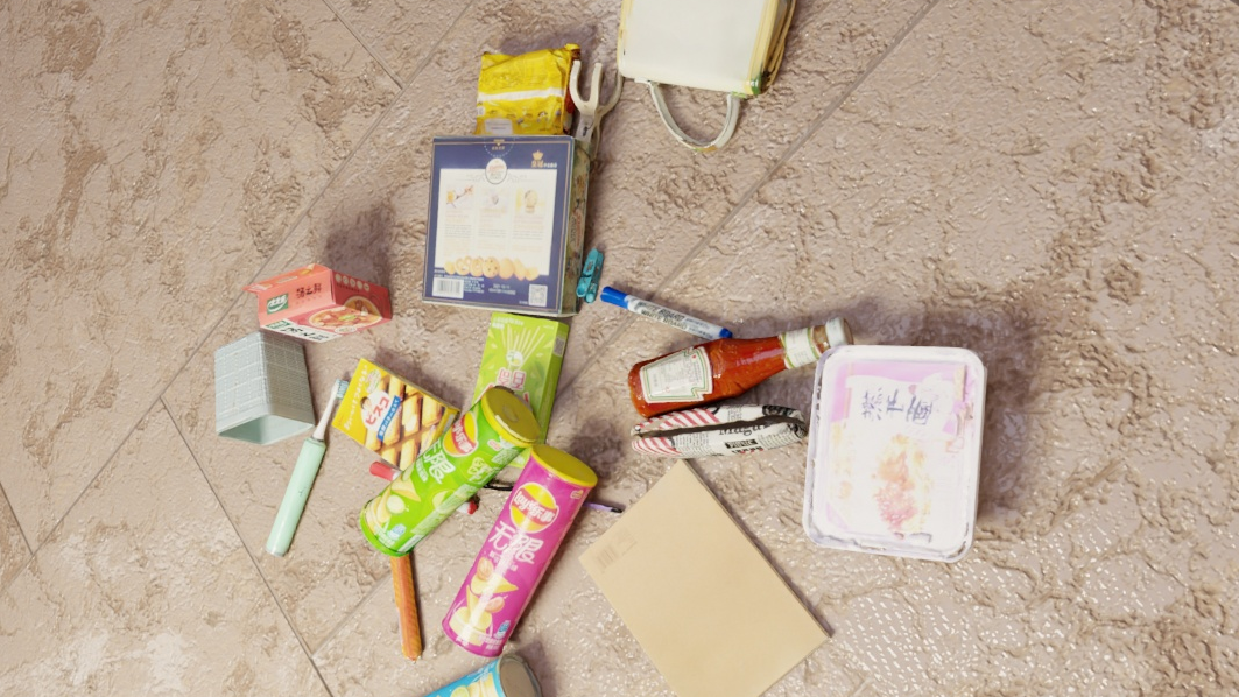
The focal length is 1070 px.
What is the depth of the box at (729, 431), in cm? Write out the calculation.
Edges: (632, 437), (805, 423)
Physical span parallel to the image plane ≈ 15.9 cm
Span in the image = sqrt((805 - 632)^2 + (437 - 423)^2) = 174 px
Distance = focal length * physical span / span in the image = 1070 * 15.9 / 174 = 97.8 cm
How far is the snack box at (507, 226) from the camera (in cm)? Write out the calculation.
Edges: (507, 136), (507, 312)
Physical span parallel to the image plane ≈ 18.6 cm
Span in the image = 312 - 136 = 176 px
Distance = focal length * physical span / span in the image = 1070 * 18.6 / 176 = 113.1 cm
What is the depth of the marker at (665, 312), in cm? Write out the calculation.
Edges: (600, 292), (729, 338)
Physical span parallel to the image plane ≈ 13.4 cm
Span in the image = sqrt((729 - 600)^2 + (338 - 292)^2) = 137 px
Distance = focal length * physical span / span in the image = 1070 * 13.4 / 137 = 104.7 cm
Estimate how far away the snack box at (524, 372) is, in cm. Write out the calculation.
Edges: (566, 323), (541, 435)
Physical span parallel to the image plane ≈ 12.1 cm
Span in the image = sqrt((566 - 541)^2 + (435 - 323)^2) = 115 px
Distance = focal length * physical span / span in the image = 1070 * 12.1 / 115 = 112.6 cm
